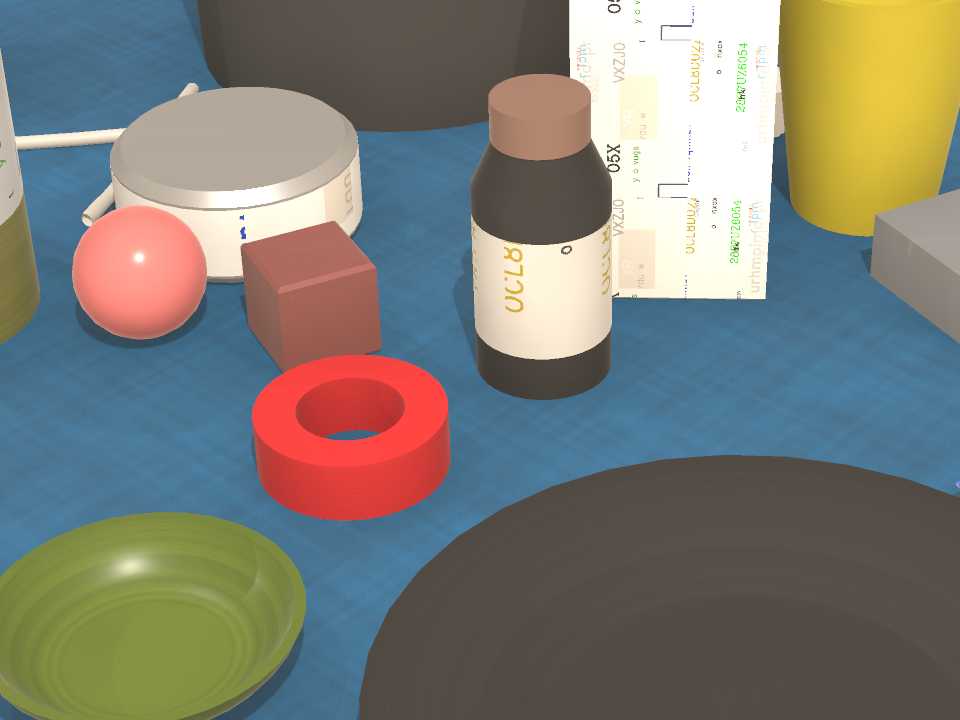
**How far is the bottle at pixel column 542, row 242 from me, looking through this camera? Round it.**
About 0.63 metres

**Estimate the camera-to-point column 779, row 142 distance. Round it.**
About 0.80 metres

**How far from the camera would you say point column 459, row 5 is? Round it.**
About 0.79 metres

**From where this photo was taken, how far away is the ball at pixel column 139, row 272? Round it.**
About 0.67 metres

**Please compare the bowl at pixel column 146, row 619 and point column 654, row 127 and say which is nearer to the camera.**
The bowl at pixel column 146, row 619

